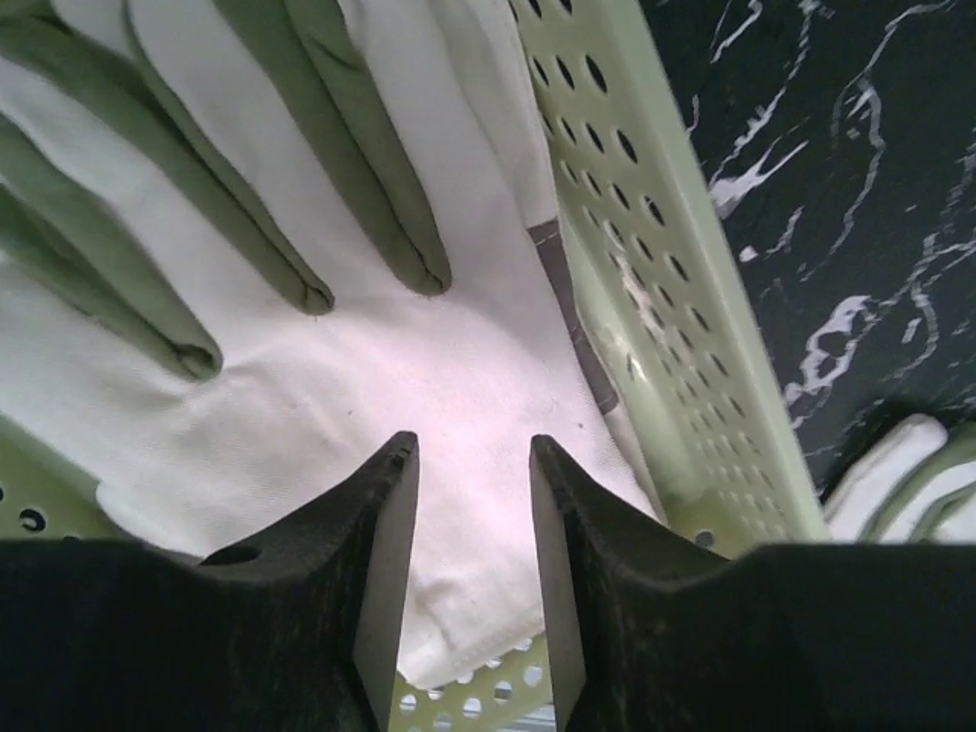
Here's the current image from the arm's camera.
Input: does the tool need to go right to center on the basket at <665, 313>
Output: Yes.
Input: does the tool need to go right to center on the fabric at <238, 84>
Output: No.
Input: Quick check: fingertips to the fabric at <238, 84>, along the approach axis, how far?
Output: In the gripper's forward direction, the gap from the tips to the fabric at <238, 84> measures 5.6 cm.
Input: How far forward of the tool tip is the basket, along the tool axis?
Output: Depth-wise, along the approach, the basket lies in front of the fingers by 3.2 cm.
